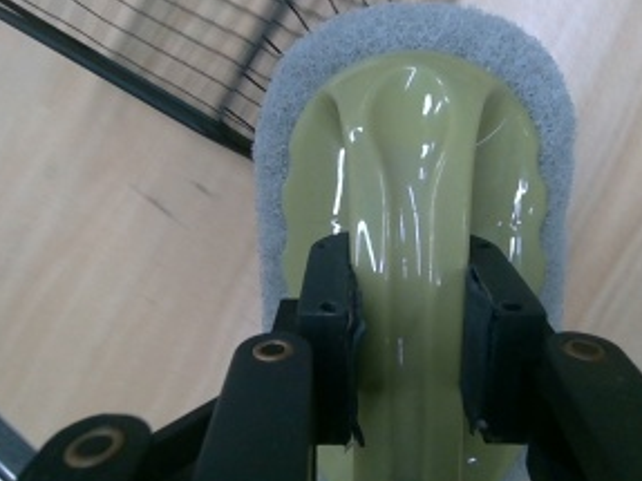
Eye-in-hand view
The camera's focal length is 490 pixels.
> Which is nearest the camera out of the scrubber at pixel (426, 191) and point (607, 374)?
point (607, 374)
> Which is nearest the camera out of point (560, 388) and point (95, 202)?
point (560, 388)
> Estimate the distance between the camera and point (54, 296). Use centimetres.
28.0 centimetres
> Using depth, how far is the scrubber at pixel (426, 191) from point (560, 388)? Use centimetres.
4.0 centimetres
> How far off is point (23, 121) from whoever took this picture? Use centimetres.
29.7 centimetres
> Report the depth value at point (27, 112). Use centimetres.
29.7 centimetres
> i need the depth for point (57, 23)
Use centimetres.
29.3 centimetres
